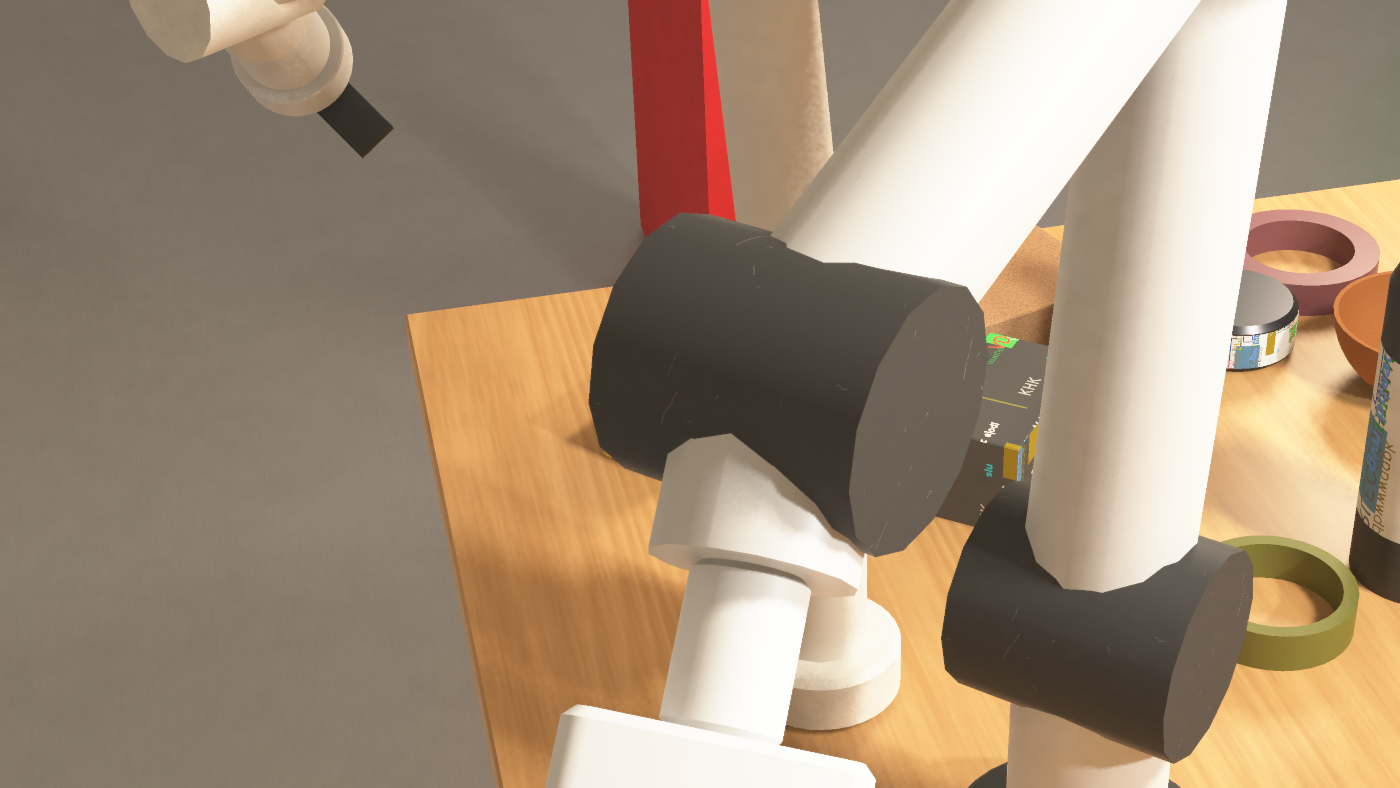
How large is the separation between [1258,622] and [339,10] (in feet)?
9.036

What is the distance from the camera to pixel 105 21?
375.3 cm

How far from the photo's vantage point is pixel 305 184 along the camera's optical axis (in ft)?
10.585

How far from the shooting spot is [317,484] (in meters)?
2.590

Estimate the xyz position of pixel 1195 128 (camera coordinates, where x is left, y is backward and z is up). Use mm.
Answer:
(-192, -880, 103)

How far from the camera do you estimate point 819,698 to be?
3.908 ft

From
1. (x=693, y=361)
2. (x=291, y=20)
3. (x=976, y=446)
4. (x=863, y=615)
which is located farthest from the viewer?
(x=976, y=446)

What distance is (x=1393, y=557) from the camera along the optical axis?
1269 millimetres

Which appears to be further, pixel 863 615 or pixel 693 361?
pixel 863 615

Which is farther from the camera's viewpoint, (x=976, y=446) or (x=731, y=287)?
(x=976, y=446)

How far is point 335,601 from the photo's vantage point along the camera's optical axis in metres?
2.404

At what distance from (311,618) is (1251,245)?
116.1 centimetres

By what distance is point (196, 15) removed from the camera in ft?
3.402

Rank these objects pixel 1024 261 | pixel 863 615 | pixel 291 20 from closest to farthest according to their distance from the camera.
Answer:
pixel 291 20 → pixel 863 615 → pixel 1024 261

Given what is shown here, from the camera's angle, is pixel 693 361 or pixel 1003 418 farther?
pixel 1003 418

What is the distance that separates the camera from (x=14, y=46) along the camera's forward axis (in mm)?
3679

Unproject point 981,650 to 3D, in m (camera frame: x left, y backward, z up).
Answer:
(-0.124, -0.996, -0.113)

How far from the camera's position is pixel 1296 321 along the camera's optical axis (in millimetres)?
1495

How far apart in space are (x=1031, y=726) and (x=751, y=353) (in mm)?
335

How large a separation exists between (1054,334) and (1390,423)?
0.365 meters

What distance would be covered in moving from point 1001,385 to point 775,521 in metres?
0.636

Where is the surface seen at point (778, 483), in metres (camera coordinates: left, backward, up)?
(-0.026, -0.760, -0.030)

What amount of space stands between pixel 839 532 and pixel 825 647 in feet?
1.439
